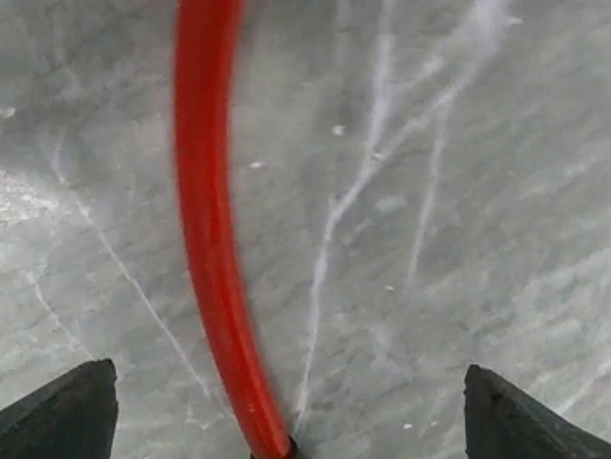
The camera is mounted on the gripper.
> If I'm looking through this camera, how far away is the surface at (383, 259)?
a. 574 millimetres b. 216 millimetres c. 352 millimetres
b
> For this image, determine the depth of the surface at (593, 340).
a. 266 millimetres b. 178 millimetres
a
> Can you tell me whether the surface at (333, 305) or the surface at (91, 82) is closer to the camera?
a. the surface at (333, 305) b. the surface at (91, 82)
b
